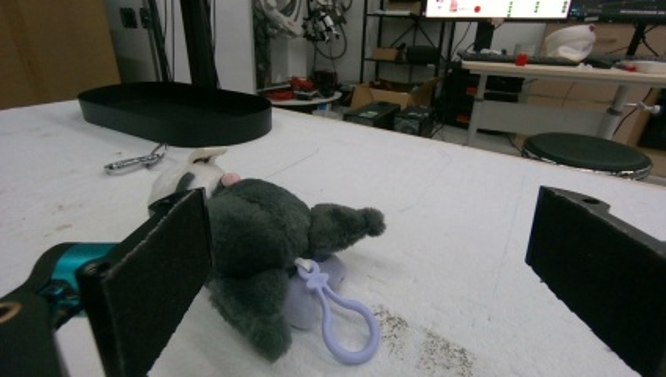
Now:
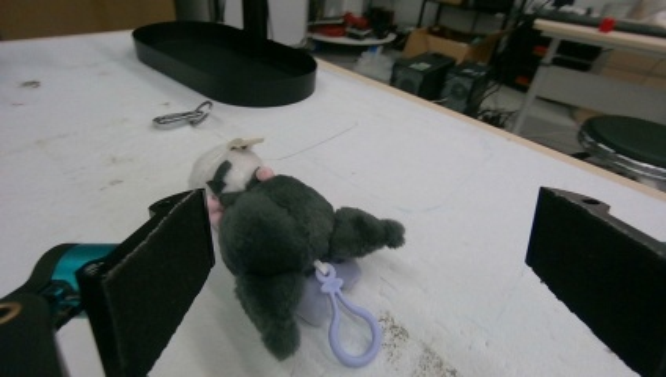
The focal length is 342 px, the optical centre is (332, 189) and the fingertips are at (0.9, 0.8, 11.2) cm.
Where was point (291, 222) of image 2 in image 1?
[265, 215]
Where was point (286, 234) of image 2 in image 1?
[261, 227]
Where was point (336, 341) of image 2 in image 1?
[332, 339]
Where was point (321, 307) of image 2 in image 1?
[308, 307]
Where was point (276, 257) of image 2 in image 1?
[253, 253]
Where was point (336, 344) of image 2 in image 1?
[333, 342]
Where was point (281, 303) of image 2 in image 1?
[265, 299]
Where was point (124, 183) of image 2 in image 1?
[73, 226]
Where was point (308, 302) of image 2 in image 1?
[294, 302]
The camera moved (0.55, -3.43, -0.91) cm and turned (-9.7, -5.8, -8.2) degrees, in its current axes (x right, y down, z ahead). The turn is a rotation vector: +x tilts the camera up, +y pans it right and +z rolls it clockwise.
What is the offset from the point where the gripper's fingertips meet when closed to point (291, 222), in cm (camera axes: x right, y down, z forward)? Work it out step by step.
Match in image 1: (265, 215)
Lens distortion: small
Without the rotation = (265, 215) rotated by (9.7, 5.8, 8.2) degrees = (301, 150)
Disparity in y = 150 - 222 = -72 px
Pixels from centre = 150 - 189 = -39 px
Depth = (focal length × move down - pixels from centre × move ahead) / disparity = (342 × (-3.43) - (-39) × (-0.91)) / (-72) = (-1173.06 - 35.49) / (-72) = -1208.55 / (-72) = 16.8 cm
Right of the camera = (x - centre x) × depth / focal length = (291 - 332) × 16.8 / 342 = -2.0 cm
Down from the camera = (y - centre y) × depth / focal length = (222 - 189) × 16.8 / 342 = 1.6 cm
Offset = (right, down, depth) - fingertips = (-2.0, 1.6, 16.8) - (0.9, 0.8, 11.2) = (-2.9, 0.8, 5.6) cm
Would the fingertips close on that exact spot? no
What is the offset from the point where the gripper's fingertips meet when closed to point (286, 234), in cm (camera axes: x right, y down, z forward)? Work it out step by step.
Match in image 1: (261, 227)
Lens distortion: small
Without the rotation = (261, 227) rotated by (9.7, 5.8, 8.2) degrees = (296, 161)
Disparity in y = 161 - 234 = -73 px
Pixels from centre = 161 - 189 = -28 px
Depth = (focal length × move down - pixels from centre × move ahead) / disparity = (342 × (-3.43) - (-28) × (-0.91)) / (-73) = (-1173.06 - 25.48) / (-73) = -1198.54 / (-73) = 16.4 cm
Right of the camera = (x - centre x) × depth / focal length = (286 - 332) × 16.4 / 342 = -2.2 cm
Down from the camera = (y - centre y) × depth / focal length = (234 - 189) × 16.4 / 342 = 2.2 cm
Offset = (right, down, depth) - fingertips = (-2.2, 2.2, 16.4) - (0.9, 0.8, 11.2) = (-3.1, 1.4, 5.2) cm
Would the fingertips close on that exact spot? no
